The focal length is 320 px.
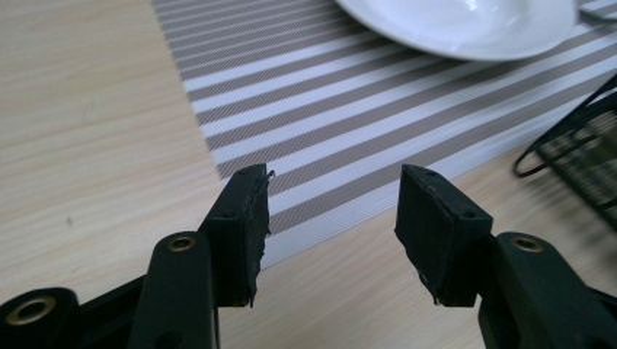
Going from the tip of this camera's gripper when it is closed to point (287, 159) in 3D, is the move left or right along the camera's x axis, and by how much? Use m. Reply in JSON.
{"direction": "left", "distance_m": 0.023}

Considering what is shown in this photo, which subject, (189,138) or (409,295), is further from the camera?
(189,138)

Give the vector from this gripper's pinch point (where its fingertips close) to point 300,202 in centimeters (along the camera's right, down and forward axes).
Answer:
(-1.4, 0.9, 7.3)

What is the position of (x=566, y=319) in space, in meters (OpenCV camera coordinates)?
(0.041, 0.023, 0.050)

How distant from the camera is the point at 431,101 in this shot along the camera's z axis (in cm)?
23.9

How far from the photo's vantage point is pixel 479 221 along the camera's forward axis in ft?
0.23

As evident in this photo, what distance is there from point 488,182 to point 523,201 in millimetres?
23

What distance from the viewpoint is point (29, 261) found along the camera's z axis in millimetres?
158

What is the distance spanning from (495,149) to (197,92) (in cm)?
21.4

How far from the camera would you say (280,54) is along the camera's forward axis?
0.829 feet

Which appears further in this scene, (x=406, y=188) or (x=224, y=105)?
(x=224, y=105)

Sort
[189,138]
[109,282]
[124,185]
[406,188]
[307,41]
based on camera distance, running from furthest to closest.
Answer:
[307,41] → [189,138] → [124,185] → [109,282] → [406,188]

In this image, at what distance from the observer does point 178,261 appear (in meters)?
0.07

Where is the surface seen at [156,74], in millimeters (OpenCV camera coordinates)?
(-112, -74, 232)

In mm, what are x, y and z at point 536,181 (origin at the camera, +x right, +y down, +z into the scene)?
(151, 4, 208)

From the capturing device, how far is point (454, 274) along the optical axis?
0.246ft

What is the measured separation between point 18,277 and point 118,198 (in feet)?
0.18

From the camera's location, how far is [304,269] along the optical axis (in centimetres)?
16.6

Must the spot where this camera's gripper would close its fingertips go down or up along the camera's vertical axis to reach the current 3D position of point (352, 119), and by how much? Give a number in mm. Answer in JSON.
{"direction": "up", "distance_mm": 46}

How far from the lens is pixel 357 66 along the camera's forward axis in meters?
0.25

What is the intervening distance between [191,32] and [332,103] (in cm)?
13.6

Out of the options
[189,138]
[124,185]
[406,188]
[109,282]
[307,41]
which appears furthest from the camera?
[307,41]

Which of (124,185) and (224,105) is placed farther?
(224,105)

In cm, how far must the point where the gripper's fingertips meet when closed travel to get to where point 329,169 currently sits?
8.7

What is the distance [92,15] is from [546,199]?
371mm

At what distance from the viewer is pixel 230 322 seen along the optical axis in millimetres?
151

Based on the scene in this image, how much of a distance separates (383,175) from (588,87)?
0.687ft
